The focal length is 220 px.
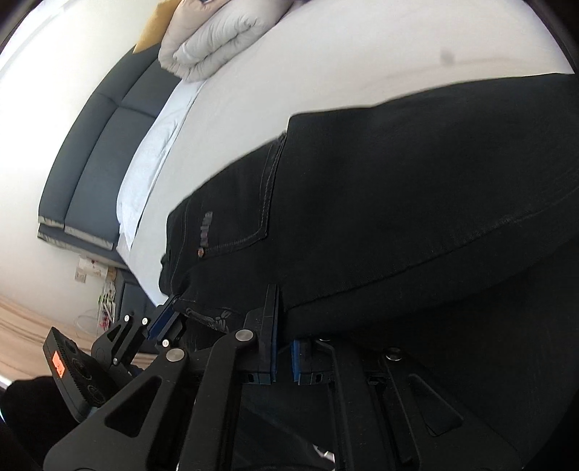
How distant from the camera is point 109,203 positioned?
100.0cm

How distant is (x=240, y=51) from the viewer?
2.282ft

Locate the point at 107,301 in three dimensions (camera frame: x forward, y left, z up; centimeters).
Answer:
(104.5, 111.9, -42.0)

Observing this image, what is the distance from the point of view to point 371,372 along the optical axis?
2.57 inches

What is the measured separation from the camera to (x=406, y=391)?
0.048 m

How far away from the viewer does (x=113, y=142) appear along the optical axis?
0.988 meters

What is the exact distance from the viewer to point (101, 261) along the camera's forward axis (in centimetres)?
101.7

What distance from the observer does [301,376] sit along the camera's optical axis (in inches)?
2.81

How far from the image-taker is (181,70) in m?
0.833

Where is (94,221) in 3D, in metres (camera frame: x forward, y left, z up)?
(0.935, 1.079, 0.077)

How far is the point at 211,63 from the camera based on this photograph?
0.760 metres

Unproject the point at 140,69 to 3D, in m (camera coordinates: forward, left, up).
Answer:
(0.988, 1.007, 1.166)
